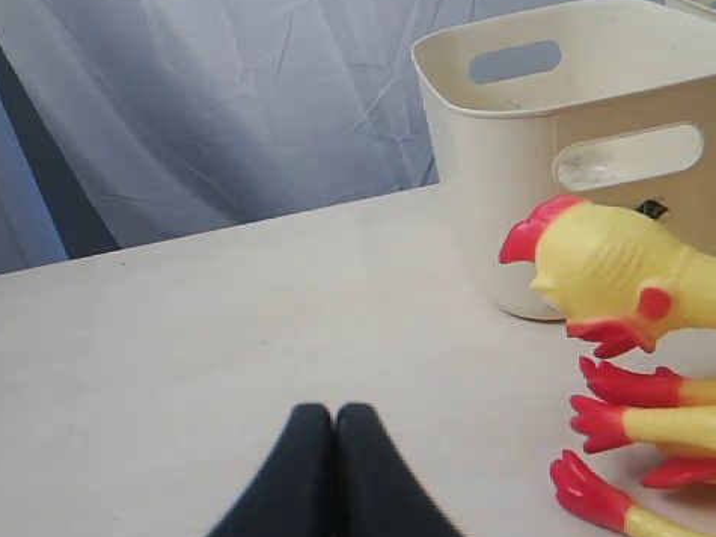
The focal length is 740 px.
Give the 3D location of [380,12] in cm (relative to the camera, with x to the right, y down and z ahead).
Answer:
(2.3, -26.1, 75.9)

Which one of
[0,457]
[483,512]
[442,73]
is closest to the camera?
[483,512]

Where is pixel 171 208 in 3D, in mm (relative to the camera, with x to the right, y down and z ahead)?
(-239, -76, 938)

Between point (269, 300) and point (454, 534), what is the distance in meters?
0.491

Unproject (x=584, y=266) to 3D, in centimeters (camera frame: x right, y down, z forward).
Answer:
(8.5, -0.1, 28.5)

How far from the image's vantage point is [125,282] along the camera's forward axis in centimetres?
63.7

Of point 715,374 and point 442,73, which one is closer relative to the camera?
point 715,374

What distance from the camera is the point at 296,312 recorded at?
543 millimetres

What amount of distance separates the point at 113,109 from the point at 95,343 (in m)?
0.402

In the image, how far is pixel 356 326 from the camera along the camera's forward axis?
0.514m

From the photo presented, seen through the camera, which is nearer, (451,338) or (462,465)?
(462,465)

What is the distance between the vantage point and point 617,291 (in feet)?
0.921

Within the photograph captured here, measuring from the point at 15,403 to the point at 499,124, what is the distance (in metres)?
0.369

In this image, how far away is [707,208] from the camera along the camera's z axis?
43.8 cm

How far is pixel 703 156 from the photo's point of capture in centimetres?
41.9

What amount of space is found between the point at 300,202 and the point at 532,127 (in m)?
0.521

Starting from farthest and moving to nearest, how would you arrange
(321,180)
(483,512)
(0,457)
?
(321,180) → (0,457) → (483,512)

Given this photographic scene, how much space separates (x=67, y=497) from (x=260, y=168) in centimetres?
52.2

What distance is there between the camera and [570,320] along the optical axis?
297mm

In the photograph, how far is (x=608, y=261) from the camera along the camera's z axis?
28.2 centimetres

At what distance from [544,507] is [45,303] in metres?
0.453

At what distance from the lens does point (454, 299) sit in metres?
0.522

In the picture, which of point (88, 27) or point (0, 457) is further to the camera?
point (88, 27)
